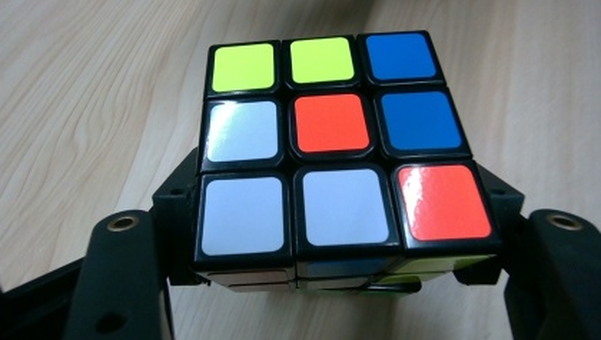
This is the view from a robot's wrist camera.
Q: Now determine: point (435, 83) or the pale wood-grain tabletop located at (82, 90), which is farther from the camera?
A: The pale wood-grain tabletop located at (82, 90)
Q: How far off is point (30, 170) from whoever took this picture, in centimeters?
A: Around 15.3 centimeters
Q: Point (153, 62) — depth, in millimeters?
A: Around 179 millimeters
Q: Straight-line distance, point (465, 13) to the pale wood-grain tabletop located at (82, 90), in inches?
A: Around 8.7 inches
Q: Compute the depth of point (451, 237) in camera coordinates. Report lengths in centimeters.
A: Around 6.1 centimeters
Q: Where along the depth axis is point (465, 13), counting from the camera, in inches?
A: Around 6.8 inches
